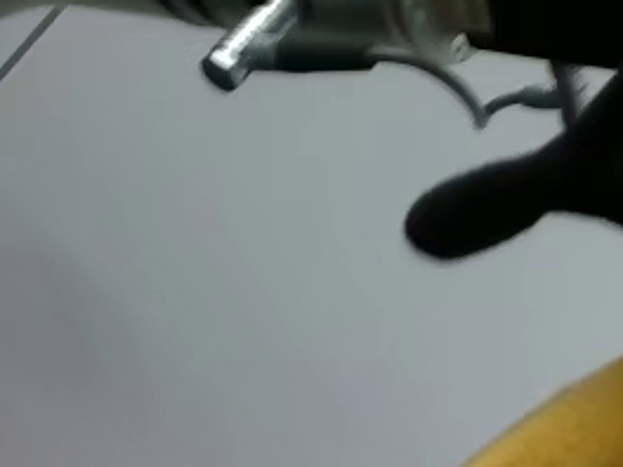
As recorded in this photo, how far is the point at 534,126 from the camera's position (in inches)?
31.19

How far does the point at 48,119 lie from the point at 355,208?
16.9 centimetres

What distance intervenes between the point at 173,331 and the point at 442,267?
0.153 metres

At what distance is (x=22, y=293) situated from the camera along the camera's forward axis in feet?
2.330

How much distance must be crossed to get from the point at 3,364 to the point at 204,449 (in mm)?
116

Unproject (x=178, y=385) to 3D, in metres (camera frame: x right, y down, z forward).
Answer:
(-0.069, 0.079, 0.748)

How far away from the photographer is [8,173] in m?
0.697

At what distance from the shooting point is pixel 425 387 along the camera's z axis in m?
0.798

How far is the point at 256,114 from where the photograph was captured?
2.408ft

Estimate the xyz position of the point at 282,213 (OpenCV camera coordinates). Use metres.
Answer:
(-0.015, -0.011, 0.749)

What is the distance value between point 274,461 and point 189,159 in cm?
17.3

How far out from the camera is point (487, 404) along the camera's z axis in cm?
81.4

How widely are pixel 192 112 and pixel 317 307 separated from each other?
0.127 metres

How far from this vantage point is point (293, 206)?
0.750 m

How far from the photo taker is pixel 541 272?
2.649ft

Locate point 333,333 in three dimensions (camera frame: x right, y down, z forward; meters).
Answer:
(0.012, 0.054, 0.773)

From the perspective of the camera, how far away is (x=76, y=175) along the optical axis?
0.708m
